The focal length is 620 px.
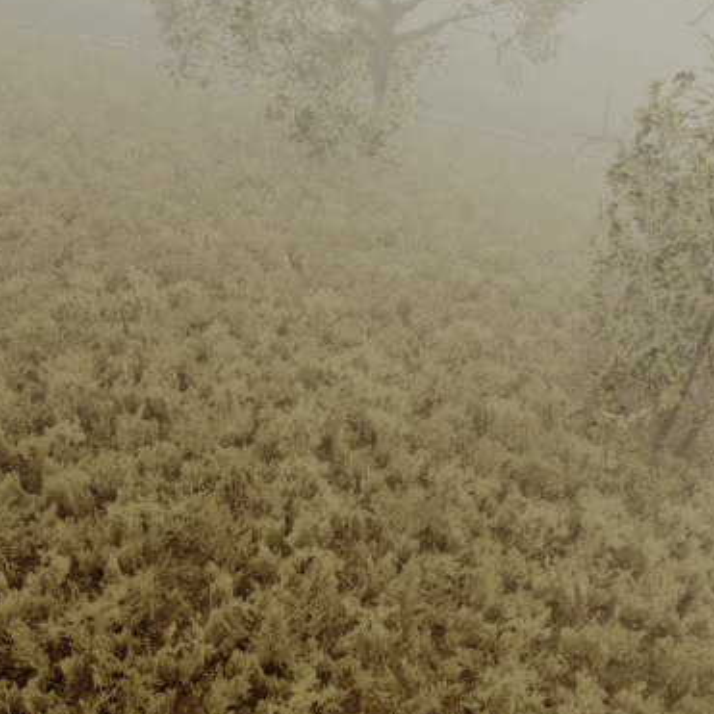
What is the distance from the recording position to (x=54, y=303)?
810 centimetres

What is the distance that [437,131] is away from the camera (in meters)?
19.7

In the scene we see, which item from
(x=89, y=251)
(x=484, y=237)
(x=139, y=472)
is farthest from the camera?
(x=484, y=237)

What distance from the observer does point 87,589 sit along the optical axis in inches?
212

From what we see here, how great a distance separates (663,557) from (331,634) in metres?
3.85

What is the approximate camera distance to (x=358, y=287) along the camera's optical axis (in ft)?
31.7

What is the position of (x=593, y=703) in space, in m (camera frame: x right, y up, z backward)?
(1.94, -2.83, -4.72)

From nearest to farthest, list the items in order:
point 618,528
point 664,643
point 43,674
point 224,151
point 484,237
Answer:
point 43,674 → point 664,643 → point 618,528 → point 484,237 → point 224,151

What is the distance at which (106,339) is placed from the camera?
8060 millimetres

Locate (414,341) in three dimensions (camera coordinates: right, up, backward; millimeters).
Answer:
(906, 202, -9411)

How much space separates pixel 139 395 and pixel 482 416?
4.22 metres

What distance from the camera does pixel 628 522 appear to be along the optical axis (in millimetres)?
6402

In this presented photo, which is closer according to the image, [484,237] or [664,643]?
[664,643]

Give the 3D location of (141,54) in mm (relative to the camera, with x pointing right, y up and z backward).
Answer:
(-7273, 10194, -22316)

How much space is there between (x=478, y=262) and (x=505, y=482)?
20.7 ft

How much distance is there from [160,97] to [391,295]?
11.1 metres

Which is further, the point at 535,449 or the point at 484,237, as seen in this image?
the point at 484,237

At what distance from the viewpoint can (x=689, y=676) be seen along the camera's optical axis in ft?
17.4

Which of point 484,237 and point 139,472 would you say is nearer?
point 139,472

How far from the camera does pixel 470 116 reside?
21880mm

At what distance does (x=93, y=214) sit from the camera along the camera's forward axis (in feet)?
35.3

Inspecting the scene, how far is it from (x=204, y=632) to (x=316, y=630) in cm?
91

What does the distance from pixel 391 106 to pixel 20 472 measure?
964 centimetres
